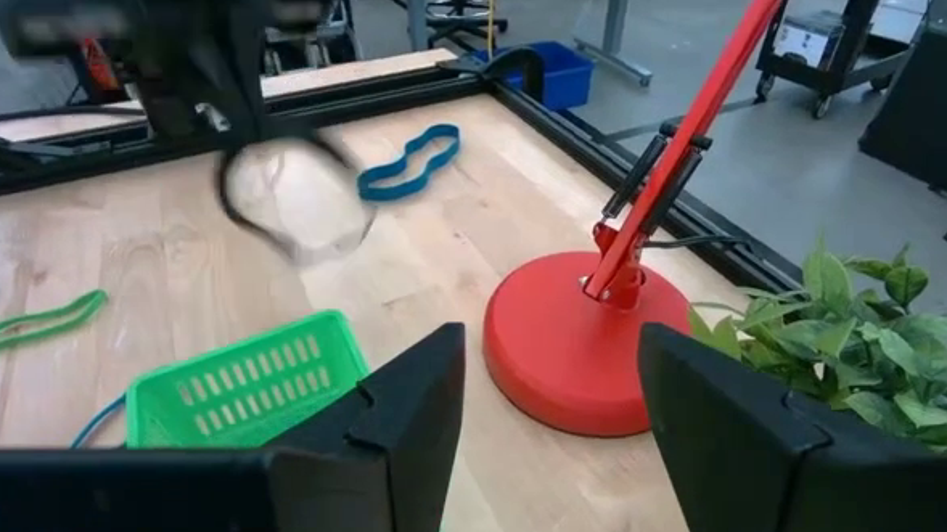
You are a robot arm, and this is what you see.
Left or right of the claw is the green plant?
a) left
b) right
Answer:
b
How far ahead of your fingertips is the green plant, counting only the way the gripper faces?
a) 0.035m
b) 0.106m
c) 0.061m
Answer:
c
